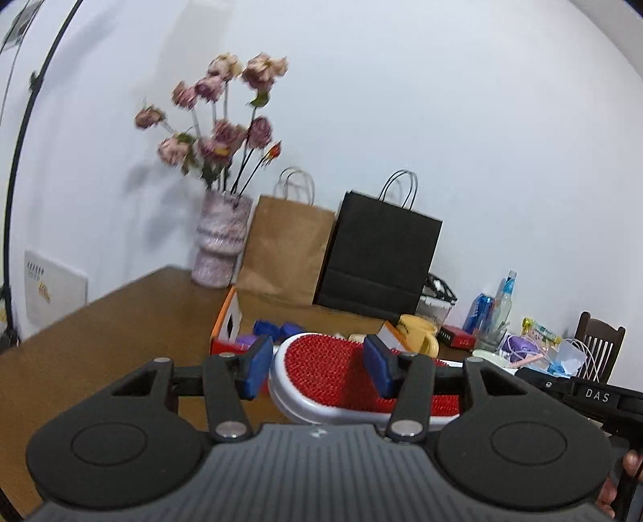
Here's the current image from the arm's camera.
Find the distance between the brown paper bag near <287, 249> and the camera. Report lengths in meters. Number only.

0.757

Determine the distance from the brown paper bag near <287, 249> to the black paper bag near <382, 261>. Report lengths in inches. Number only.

9.4

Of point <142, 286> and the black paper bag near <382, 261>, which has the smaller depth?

point <142, 286>

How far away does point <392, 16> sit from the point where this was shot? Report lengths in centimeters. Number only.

68.9

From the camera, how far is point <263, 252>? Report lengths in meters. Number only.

0.766

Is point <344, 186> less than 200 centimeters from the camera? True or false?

True

